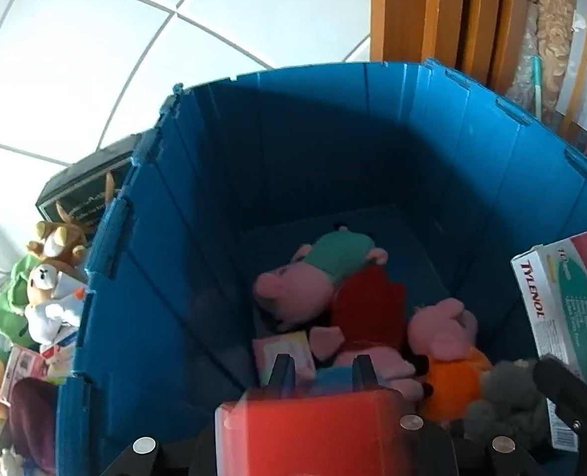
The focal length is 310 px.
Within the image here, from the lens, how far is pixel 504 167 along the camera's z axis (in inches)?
11.47

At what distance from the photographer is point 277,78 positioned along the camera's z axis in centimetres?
41.3

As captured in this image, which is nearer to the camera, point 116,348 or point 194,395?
point 116,348

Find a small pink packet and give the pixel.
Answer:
[280, 346]

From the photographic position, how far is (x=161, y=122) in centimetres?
27.2

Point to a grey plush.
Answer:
[504,407]

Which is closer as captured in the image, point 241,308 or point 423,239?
point 241,308

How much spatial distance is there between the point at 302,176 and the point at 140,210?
14.70 inches

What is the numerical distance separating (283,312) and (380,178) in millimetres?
323

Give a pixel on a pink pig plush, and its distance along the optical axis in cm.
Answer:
[315, 277], 39.4 cm

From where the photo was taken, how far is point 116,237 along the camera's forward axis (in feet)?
0.509

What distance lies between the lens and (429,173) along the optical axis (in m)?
0.459

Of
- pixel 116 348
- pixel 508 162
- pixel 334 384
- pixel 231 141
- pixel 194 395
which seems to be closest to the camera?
pixel 116 348

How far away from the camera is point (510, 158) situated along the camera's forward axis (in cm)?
27.9

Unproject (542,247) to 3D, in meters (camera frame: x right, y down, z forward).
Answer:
(0.110, 0.000, 0.103)

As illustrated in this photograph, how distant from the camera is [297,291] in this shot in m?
0.383

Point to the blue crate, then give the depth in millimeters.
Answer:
(320, 154), 507 millimeters

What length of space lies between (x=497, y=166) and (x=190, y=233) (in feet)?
1.147

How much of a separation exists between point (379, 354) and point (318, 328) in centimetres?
9.2

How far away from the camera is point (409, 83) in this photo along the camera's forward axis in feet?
1.434

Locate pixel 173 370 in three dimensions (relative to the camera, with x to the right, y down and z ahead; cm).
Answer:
(-7.5, 7.7, 16.3)
